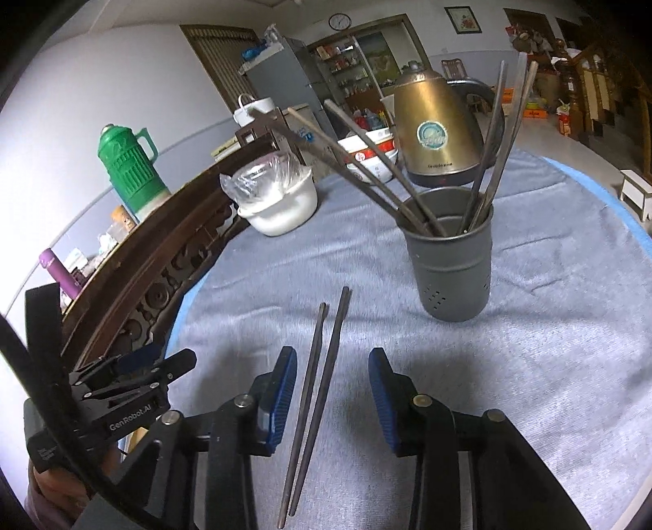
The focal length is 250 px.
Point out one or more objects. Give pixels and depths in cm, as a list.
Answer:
- dark grey holder cup [452, 261]: 16.6 cm

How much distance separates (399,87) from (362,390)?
1.499 ft

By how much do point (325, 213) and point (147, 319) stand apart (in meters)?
0.45

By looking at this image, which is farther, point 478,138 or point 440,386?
point 478,138

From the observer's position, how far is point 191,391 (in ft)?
0.97

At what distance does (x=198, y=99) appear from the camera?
1.56 metres

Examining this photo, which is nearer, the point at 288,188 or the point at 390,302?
the point at 390,302

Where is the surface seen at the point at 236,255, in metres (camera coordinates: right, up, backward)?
(-0.214, 0.074, -0.546)

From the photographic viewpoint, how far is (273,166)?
42.6cm

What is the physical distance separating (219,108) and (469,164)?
2.47 meters

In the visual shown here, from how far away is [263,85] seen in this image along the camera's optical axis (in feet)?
7.00

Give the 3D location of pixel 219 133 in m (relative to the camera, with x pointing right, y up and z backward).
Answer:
(-1.016, 1.417, -1.825)

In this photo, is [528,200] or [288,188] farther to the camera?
[288,188]

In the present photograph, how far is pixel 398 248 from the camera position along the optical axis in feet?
1.07

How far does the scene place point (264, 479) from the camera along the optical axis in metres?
0.18

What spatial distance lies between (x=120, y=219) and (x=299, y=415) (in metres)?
1.22

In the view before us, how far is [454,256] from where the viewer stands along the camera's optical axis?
0.16m

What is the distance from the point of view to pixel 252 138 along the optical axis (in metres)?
1.42
